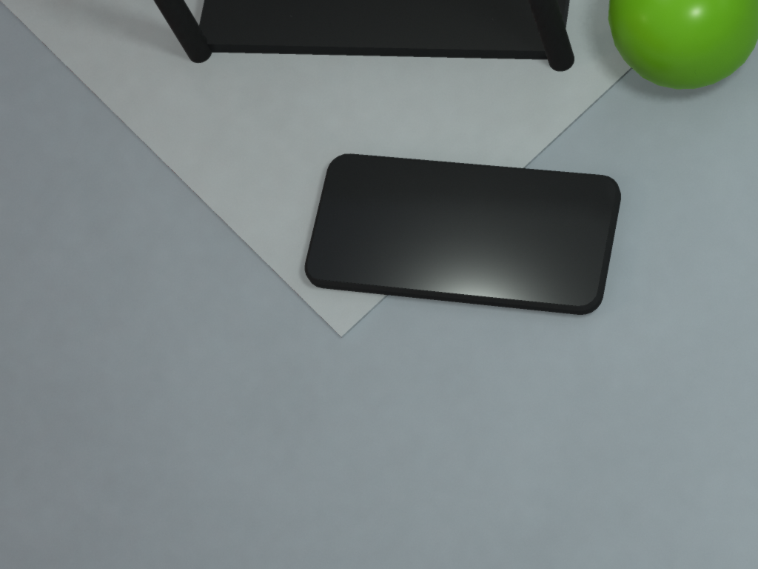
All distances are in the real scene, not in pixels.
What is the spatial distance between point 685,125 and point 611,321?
0.373 ft

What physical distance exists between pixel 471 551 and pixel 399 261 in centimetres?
15.7

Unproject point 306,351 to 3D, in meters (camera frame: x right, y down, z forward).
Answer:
(-0.037, 0.034, 1.138)

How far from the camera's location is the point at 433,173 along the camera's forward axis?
3.776 ft

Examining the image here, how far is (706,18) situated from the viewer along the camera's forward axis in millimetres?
1087

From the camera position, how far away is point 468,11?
3.887 feet

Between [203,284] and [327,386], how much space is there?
93mm

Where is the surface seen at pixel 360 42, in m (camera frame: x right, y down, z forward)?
(-0.010, -0.130, 1.192)

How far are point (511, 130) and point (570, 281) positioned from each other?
9.8 centimetres

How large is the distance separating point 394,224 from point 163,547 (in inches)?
7.94

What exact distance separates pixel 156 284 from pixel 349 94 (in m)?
0.145

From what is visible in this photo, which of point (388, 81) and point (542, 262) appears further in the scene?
point (388, 81)

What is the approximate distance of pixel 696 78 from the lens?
1.107 meters

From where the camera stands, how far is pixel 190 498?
111.9 centimetres

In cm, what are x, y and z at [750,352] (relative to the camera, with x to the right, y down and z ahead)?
(18.1, 3.3, 108.2)

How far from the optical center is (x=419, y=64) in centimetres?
118.9

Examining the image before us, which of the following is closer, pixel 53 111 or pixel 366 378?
pixel 366 378

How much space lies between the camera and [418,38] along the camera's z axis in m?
1.185

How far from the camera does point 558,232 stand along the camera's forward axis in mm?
1121

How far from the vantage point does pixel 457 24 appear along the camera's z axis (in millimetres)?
1183

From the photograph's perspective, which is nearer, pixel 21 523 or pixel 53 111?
pixel 21 523
